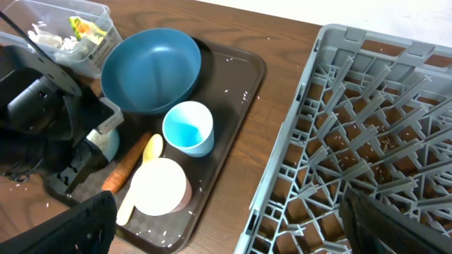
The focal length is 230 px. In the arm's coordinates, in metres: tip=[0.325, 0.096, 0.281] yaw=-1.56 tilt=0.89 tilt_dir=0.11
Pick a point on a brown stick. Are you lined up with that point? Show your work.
Brown stick: pixel (115, 180)
Spot straight below the gripper: (242, 228)
Offset right in the image ~ -0.213 m
Offset up in the image ~ 0.074 m
Image right, in the arm's axes = (cos(yaw), sin(yaw)) = (cos(-1.56), sin(-1.56)) = (0.011, -1.000)
Image up, in the arm's axes = (-sin(yaw), cos(yaw)) = (1.000, 0.011)
Move = offset right * image right + offset up * image up = -0.213 * (0.011, -1.000) + 0.074 * (1.000, 0.011) = (0.072, 0.214) m
Goal = tip + move = (0.325, 0.096) + (0.072, 0.214) = (0.397, 0.310) m
Distance to move = sqrt(0.072**2 + 0.214**2) = 0.226 m
Lined up (within 0.02 m)? 0.226 >= 0.02, so no
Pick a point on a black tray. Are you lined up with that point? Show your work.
Black tray: pixel (233, 68)
Spot straight below the gripper: (242, 228)
Offset right in the image ~ -0.015 m
Offset up in the image ~ 0.309 m
Image right, in the arm's axes = (cos(yaw), sin(yaw)) = (cos(-1.56), sin(-1.56)) = (0.011, -1.000)
Image up, in the arm's axes = (-sin(yaw), cos(yaw)) = (1.000, 0.011)
Move = offset right * image right + offset up * image up = -0.015 * (0.011, -1.000) + 0.309 * (1.000, 0.011) = (0.309, 0.018) m
Goal = tip + move = (0.325, 0.096) + (0.309, 0.018) = (0.634, 0.114) m
Distance to move = sqrt(0.309**2 + 0.018**2) = 0.310 m
Lined up (within 0.02 m)? 0.310 >= 0.02, so no
